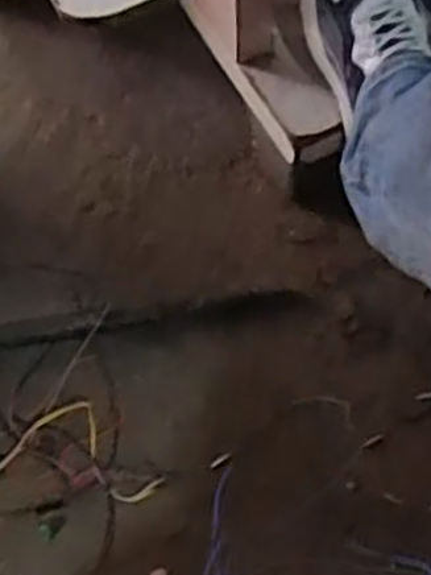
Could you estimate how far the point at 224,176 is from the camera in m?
0.94

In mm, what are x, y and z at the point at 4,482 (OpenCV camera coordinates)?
(-189, 174, 806)

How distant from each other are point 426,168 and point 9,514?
0.48m

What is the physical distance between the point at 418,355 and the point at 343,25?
12.32 inches

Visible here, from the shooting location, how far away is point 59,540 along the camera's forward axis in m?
0.79

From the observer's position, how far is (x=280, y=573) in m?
0.78

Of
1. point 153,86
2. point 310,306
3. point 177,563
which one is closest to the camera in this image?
point 177,563

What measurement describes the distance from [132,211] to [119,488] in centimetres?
29.2

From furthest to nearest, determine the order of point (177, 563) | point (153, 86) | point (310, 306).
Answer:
point (153, 86)
point (310, 306)
point (177, 563)

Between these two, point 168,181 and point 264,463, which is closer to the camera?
point 264,463

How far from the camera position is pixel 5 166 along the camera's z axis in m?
0.95

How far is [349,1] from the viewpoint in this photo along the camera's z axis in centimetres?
75.8

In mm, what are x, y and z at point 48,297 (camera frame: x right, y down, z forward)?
(-163, 10, 876)

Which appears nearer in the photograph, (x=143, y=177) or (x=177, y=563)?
(x=177, y=563)

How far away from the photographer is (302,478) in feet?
2.65

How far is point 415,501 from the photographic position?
792mm

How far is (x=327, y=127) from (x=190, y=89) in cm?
18.6

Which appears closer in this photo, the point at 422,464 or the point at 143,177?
the point at 422,464

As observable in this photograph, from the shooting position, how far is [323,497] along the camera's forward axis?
800mm

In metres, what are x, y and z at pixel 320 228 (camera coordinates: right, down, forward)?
(0.109, -0.060, 0.929)

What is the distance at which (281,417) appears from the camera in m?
0.83

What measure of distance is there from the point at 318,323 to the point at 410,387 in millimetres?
106

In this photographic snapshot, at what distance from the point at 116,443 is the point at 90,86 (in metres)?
0.40
